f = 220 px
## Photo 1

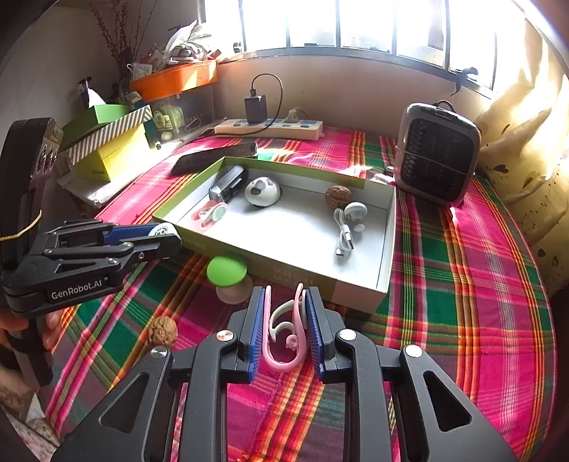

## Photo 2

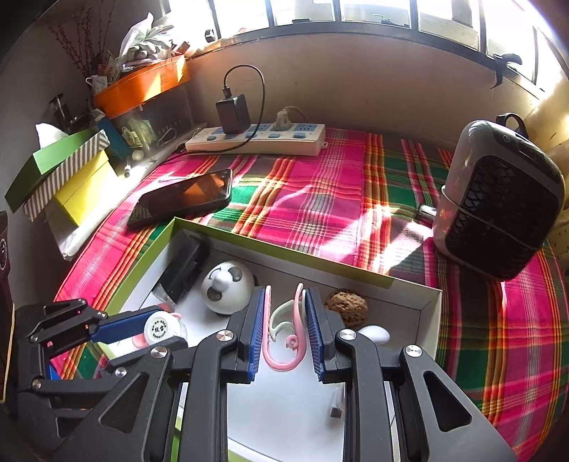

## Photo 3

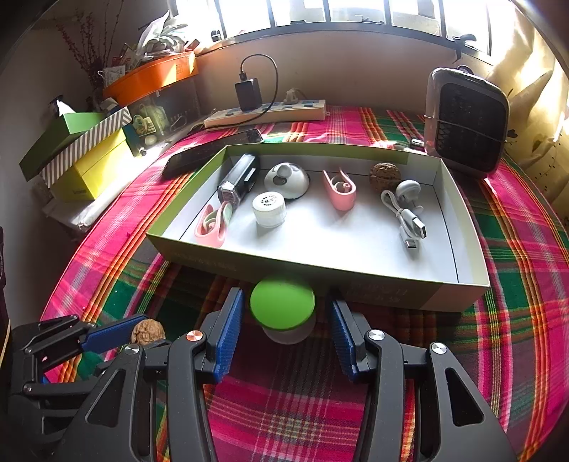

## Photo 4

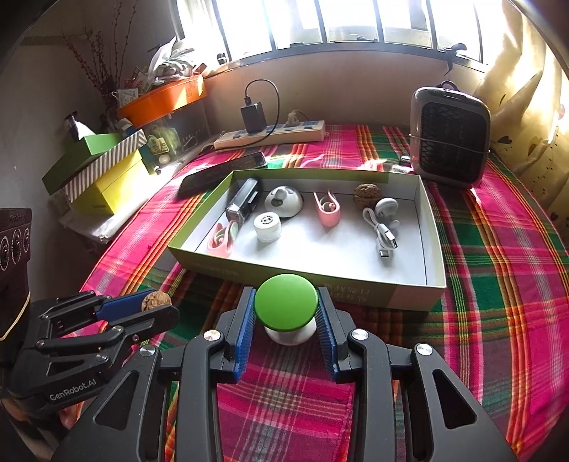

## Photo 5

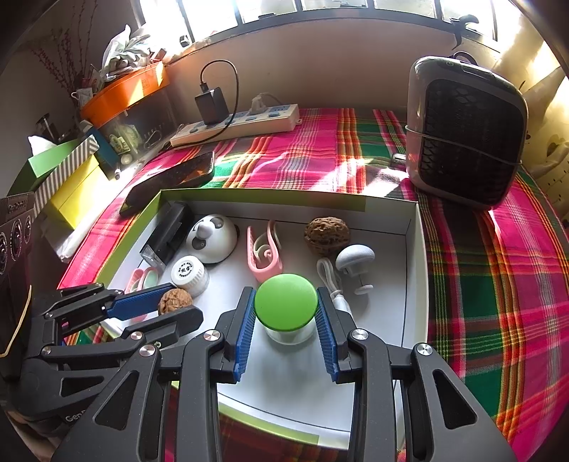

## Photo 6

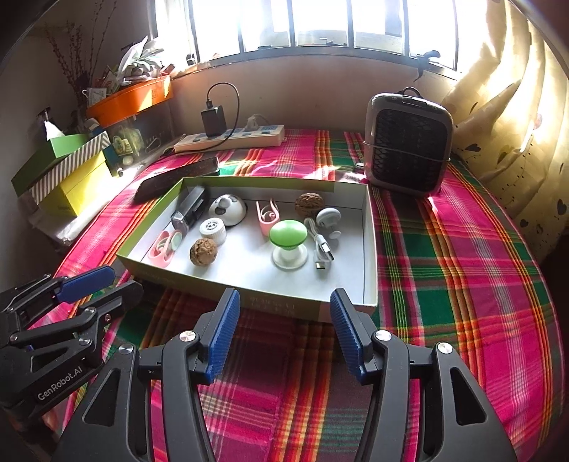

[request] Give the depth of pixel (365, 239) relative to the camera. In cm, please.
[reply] approx. 20.6 cm
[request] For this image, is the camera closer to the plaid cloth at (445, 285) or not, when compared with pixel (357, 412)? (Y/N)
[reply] N
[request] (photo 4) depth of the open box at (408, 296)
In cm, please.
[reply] approx. 12.8 cm
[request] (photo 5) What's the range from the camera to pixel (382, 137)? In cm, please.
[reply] approx. 26.2 cm
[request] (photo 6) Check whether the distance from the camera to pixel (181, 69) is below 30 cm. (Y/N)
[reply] N
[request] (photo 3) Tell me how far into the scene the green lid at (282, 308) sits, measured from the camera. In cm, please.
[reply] approx. 10.3 cm
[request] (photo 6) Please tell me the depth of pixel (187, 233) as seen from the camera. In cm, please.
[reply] approx. 23.9 cm
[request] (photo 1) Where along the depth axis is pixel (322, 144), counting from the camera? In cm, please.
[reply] approx. 40.6 cm
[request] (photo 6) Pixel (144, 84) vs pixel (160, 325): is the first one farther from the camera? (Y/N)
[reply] Y
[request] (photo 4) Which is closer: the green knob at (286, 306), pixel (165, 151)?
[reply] the green knob at (286, 306)
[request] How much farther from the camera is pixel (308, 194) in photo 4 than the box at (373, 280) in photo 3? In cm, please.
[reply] 16.5 cm
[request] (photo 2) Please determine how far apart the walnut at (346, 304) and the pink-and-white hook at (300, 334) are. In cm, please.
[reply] approx. 4.3 cm
